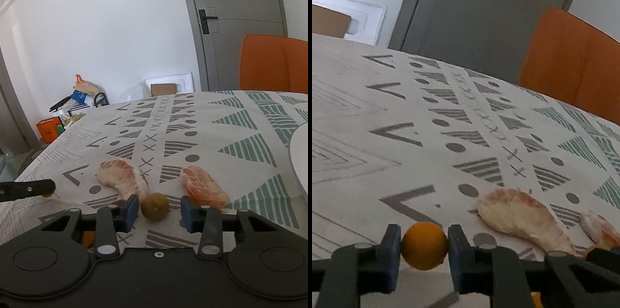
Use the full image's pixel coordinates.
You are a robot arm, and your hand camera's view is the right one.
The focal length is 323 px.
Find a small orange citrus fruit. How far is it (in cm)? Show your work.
Position in the image: (424, 245)
Edges: (424, 221), (424, 270)
Size in pixels = 270 - 221 = 49 px
True size: about 2.2 cm
Depth = focal length * true size / size in pixels = 323 * 2.2 / 49 = 14.5 cm
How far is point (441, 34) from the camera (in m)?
1.62
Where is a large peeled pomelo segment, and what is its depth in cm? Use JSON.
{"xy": [520, 220], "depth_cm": 23.1}
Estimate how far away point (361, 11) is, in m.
1.47
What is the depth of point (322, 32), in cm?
146.6
